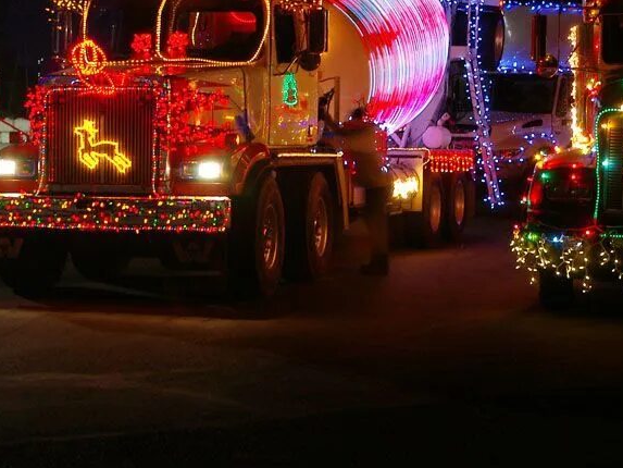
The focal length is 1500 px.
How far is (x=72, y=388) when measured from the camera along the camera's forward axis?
32.0ft

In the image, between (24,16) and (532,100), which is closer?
(532,100)

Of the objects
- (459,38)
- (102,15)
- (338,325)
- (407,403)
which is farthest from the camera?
(459,38)

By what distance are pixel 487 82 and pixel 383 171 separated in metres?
7.36

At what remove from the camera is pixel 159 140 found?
1383 cm

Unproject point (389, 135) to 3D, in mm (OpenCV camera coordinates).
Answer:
(1090, -1371, 20878)

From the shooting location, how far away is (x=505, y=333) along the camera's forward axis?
12.2m

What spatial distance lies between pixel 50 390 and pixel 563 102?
16.5 meters

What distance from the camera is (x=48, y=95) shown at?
14147mm

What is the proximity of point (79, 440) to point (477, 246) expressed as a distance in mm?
13547

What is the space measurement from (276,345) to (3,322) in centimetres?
270

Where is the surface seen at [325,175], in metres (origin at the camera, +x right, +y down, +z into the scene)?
(0.16, -0.65, 16.69)

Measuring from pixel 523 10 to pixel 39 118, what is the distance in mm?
11335

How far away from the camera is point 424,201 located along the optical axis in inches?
809

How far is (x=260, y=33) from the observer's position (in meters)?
15.1

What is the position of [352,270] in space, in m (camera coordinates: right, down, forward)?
(0.48, 0.42, 17.53)

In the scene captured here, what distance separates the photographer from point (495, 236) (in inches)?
906

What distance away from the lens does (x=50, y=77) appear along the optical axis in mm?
14417

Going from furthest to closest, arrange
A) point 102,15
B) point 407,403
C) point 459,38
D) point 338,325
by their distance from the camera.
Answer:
point 459,38 → point 102,15 → point 338,325 → point 407,403

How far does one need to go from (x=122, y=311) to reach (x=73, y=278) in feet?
10.5

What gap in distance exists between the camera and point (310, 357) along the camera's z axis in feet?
36.0

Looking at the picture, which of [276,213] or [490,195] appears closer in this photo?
[276,213]
